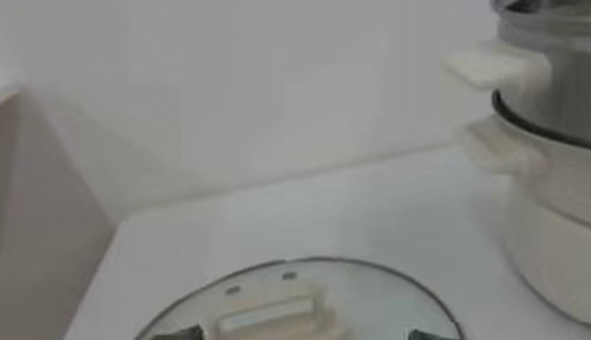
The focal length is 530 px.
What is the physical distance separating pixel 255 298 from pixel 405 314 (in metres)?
0.130

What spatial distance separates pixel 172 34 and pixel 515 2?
39.1cm

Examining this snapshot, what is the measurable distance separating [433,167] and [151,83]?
364 mm

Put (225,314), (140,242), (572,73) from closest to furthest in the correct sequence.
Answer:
(572,73) < (225,314) < (140,242)

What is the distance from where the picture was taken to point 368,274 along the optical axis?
48.8cm

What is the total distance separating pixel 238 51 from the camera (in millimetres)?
659

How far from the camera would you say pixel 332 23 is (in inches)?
25.63

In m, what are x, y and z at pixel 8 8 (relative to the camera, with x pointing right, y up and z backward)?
(-0.335, 0.187, -0.627)

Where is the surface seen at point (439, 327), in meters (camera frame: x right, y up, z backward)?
(0.112, -0.123, -0.409)

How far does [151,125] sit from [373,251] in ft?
1.112

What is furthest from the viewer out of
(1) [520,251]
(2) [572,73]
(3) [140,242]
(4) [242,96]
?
(4) [242,96]

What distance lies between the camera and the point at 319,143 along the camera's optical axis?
2.320ft

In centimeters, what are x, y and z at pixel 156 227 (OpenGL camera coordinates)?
(-17.4, -7.2, -66.2)

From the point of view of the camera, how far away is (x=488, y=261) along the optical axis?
0.474 m

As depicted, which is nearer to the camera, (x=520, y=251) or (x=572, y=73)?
(x=572, y=73)

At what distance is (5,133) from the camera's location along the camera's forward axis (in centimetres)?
68.1

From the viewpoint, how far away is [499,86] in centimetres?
33.8

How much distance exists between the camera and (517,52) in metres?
0.345

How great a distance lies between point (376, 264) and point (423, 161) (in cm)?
22.8

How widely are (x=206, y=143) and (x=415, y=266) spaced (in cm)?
33.4

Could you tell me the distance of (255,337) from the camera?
15.16 inches

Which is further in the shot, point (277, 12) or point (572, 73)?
point (277, 12)

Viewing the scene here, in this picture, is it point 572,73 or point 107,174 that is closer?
point 572,73
